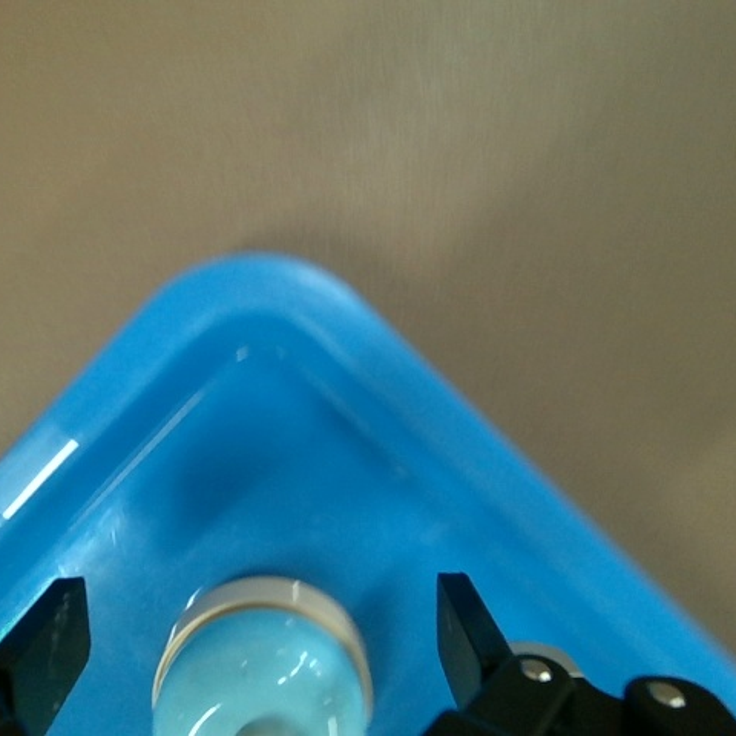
Measure how far the bell at (261, 663) is from the gripper's fingertips. Give it in millimeters. A rough figure will do. Don't use digits.
Nineteen millimetres.
